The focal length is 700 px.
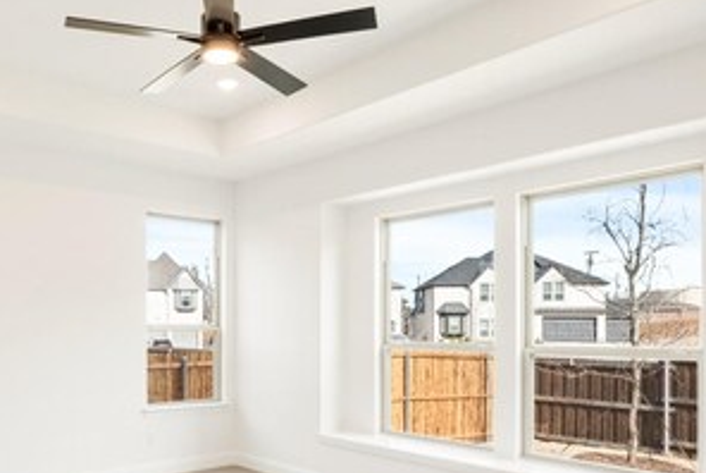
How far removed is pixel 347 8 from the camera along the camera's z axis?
3965mm

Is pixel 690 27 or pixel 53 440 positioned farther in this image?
pixel 53 440

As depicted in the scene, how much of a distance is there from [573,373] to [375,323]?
1.67 metres

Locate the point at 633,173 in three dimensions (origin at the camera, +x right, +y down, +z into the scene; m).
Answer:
(1.52, -0.32, 4.39)

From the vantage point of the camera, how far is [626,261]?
446 cm

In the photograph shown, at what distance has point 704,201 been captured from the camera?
4.11 meters

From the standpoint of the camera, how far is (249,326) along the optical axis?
20.8 feet

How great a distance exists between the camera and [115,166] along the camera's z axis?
5651 millimetres

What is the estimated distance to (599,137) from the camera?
4.27 meters

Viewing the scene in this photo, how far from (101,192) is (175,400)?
1.97 metres

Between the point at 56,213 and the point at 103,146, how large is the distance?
0.65 m

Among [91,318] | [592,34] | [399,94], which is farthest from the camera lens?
[91,318]

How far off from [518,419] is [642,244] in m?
1.29

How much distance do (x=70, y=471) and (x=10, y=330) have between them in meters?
1.23

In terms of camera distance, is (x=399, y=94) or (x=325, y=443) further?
(x=325, y=443)

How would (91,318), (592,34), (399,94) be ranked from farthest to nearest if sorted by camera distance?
(91,318) → (399,94) → (592,34)

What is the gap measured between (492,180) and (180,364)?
10.1ft

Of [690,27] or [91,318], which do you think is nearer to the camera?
[690,27]

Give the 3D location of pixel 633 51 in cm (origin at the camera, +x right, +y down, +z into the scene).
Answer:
(134, -89, 399)

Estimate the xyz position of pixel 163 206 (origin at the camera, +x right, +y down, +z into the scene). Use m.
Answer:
(-1.68, -0.26, 5.98)

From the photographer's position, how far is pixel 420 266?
5.59m

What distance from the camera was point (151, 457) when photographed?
563 centimetres

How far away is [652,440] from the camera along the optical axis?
167 inches
